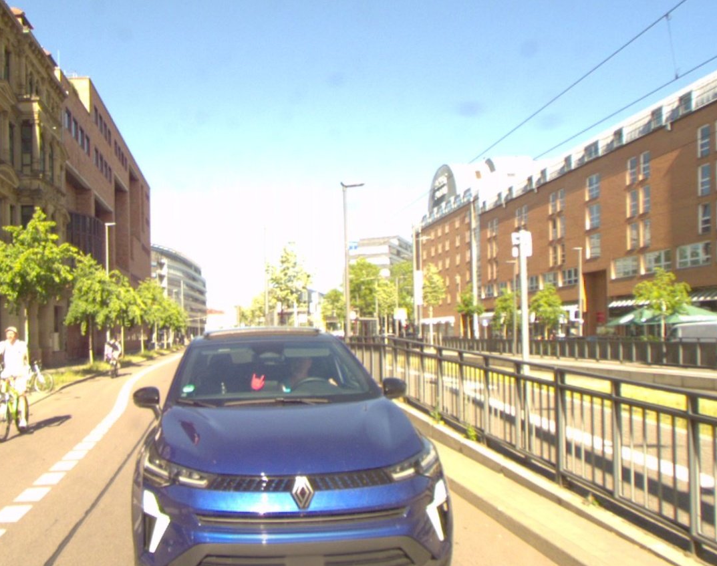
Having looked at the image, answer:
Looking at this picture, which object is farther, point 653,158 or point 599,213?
point 599,213

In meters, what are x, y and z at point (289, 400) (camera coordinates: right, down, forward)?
(-0.63, 0.98, 4.99)

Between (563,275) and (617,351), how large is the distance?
153 feet

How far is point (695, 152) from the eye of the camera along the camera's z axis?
5215 centimetres

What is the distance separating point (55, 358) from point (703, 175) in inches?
1848

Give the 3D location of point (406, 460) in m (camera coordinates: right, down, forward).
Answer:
(0.21, 0.96, 3.35)

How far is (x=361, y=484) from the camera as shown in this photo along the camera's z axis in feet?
9.87

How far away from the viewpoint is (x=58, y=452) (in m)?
8.27

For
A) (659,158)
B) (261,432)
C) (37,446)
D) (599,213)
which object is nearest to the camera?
(261,432)

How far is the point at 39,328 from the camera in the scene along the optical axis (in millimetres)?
28409

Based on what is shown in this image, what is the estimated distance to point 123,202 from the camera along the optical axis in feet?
197

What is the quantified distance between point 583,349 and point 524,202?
53388mm

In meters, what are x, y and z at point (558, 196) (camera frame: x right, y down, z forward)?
(19.07, -8.60, 70.42)

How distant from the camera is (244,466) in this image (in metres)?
3.02

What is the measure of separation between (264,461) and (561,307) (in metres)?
57.2

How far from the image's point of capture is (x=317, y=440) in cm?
352

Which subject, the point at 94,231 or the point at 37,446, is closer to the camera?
the point at 37,446

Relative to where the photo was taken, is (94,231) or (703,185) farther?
(703,185)

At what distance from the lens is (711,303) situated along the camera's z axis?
49531 mm

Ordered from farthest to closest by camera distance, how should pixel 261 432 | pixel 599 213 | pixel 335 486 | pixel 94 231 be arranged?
pixel 599 213, pixel 94 231, pixel 261 432, pixel 335 486

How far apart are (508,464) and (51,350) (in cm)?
2995

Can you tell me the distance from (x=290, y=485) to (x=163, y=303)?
192 ft

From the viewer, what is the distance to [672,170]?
54.5 meters
